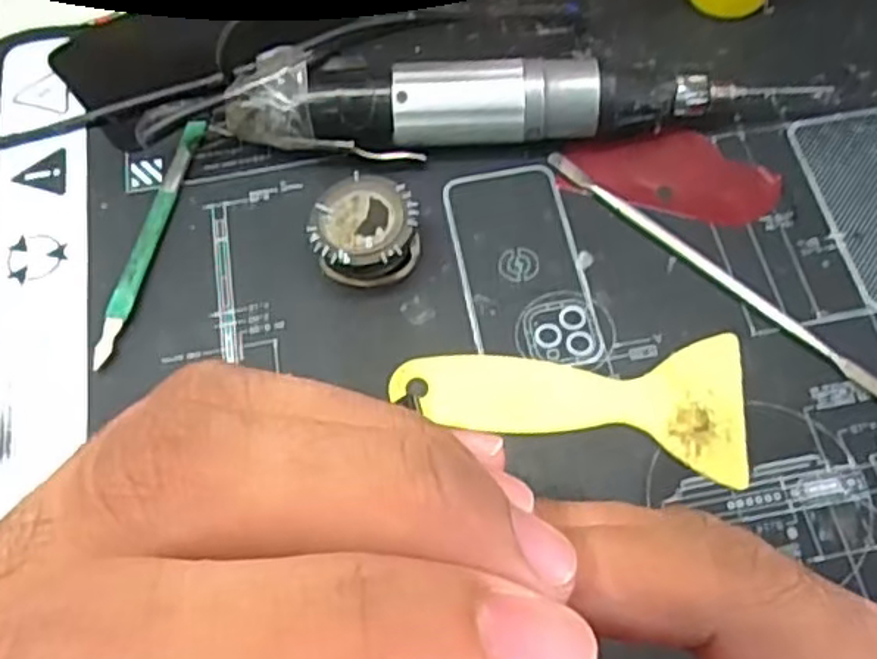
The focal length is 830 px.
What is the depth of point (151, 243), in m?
0.328
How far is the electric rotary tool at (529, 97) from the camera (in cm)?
33.2
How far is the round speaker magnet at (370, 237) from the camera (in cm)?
31.7
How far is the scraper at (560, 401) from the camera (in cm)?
29.6
